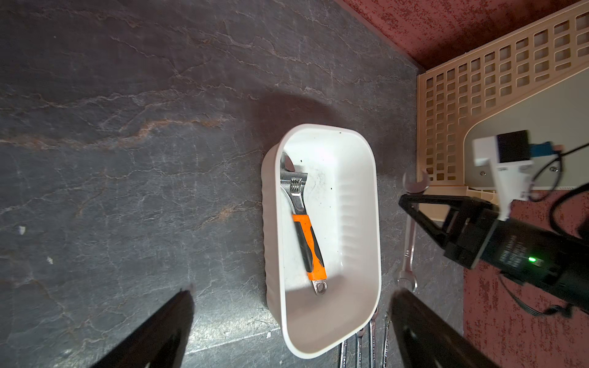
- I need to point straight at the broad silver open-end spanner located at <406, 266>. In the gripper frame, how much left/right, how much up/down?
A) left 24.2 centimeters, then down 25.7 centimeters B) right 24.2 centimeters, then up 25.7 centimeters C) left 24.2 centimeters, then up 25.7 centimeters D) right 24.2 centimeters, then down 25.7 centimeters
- D) right 24.2 centimeters, then down 25.7 centimeters
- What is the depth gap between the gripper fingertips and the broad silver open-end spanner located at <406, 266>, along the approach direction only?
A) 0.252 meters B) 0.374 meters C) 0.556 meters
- A) 0.252 meters
